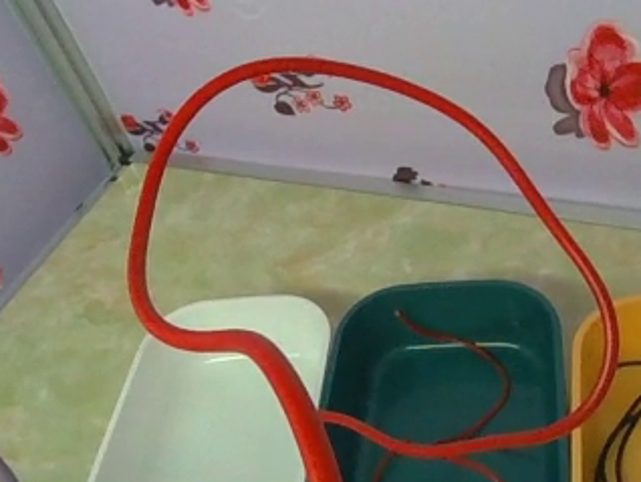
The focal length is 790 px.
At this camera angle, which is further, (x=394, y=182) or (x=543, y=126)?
(x=394, y=182)

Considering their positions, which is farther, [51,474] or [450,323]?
[51,474]

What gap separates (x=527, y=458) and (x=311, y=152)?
430mm

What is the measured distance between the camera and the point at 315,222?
0.790 m

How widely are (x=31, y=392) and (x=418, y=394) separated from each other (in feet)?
1.203

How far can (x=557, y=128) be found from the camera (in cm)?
68.5

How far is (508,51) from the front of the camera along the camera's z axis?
0.653m

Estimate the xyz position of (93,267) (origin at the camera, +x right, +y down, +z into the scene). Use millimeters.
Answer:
(-241, 28, 837)

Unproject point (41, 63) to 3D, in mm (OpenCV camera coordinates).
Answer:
(-324, -205, 914)

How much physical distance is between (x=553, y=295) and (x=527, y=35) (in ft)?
0.697

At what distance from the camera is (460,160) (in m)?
0.766

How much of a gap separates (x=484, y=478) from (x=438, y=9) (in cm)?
37.7

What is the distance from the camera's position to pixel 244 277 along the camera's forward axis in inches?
30.01

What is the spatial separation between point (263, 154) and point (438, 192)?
22.1 cm

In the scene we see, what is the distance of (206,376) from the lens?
674 millimetres

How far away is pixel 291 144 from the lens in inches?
34.12

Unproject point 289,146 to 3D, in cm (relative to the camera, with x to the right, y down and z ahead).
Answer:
(-3.4, -10.4, 87.1)

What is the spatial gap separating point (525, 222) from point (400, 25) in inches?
8.20

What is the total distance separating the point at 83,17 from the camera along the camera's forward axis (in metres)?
0.878

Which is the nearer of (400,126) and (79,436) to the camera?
(79,436)

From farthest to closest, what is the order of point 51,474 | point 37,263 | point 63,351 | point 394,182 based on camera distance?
1. point 37,263
2. point 394,182
3. point 63,351
4. point 51,474

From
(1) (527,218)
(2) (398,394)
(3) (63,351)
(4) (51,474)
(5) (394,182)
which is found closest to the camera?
(2) (398,394)

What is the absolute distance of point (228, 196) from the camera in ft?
2.821
